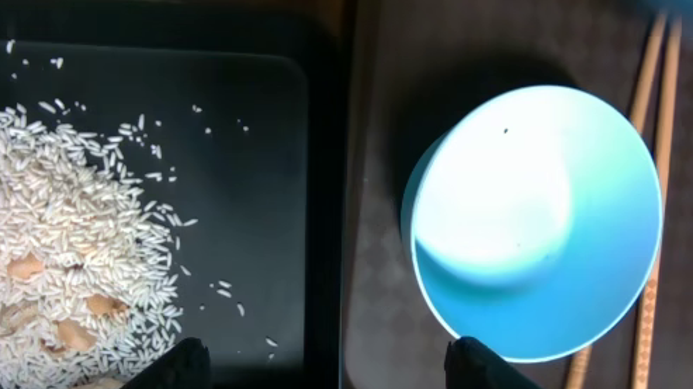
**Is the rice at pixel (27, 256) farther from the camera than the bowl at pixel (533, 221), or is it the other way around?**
The farther one is the bowl.

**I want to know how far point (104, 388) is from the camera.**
The depth is 203 millimeters.

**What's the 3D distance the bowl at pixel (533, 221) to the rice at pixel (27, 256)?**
Roughly 245 millimeters.

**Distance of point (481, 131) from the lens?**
That's 234 millimeters.

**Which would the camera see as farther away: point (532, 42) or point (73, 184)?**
I think point (532, 42).

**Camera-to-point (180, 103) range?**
The depth is 202 millimeters.

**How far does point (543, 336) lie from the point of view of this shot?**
I'd estimate 216 millimeters.

